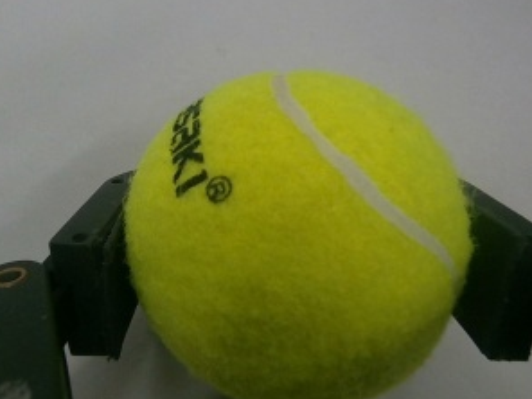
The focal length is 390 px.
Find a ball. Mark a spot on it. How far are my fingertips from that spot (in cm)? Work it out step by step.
Where the fingertips would meet: pixel (275, 197), depth ≈ 11.2 cm
Ball: pixel (297, 211), depth ≈ 4.5 cm
Ahead = object depth - fingertip depth = 4.5 - 11.2 = -6.7 cm
Right of the fingertips ≈ -0.3 cm
Down from the fingertips ≈ 0.0 cm
Straight-line distance = √(ahead² + right² + down²) = √((-6.7)² + (-0.3)² + 0.0²) = 6.7 cm
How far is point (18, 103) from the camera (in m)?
0.12
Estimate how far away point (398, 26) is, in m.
0.15
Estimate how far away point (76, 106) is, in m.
0.12
